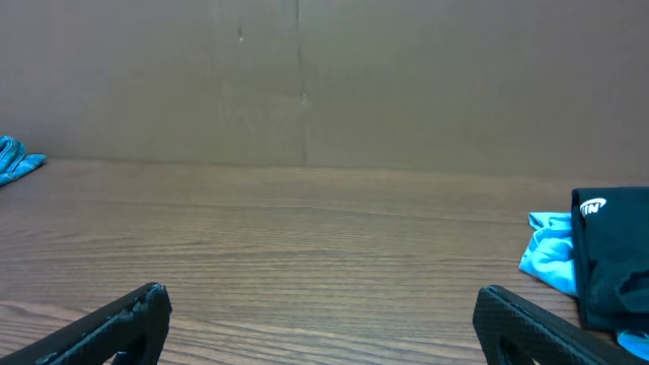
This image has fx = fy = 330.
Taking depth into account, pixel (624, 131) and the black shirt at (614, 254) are 37 cm apart.
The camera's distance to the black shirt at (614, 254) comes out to 29 cm.
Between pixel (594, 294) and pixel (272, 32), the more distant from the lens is pixel (272, 32).
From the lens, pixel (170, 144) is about 67 cm away.
